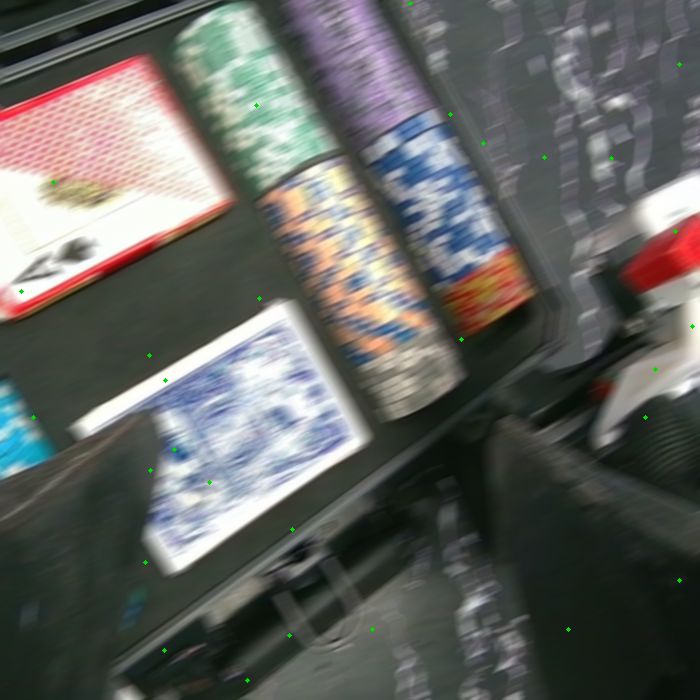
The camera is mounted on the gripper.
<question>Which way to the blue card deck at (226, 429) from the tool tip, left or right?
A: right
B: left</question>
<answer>B</answer>
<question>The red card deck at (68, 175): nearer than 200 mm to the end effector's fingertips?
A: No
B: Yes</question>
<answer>B</answer>
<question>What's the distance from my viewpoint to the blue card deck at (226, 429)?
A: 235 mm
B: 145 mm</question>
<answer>A</answer>
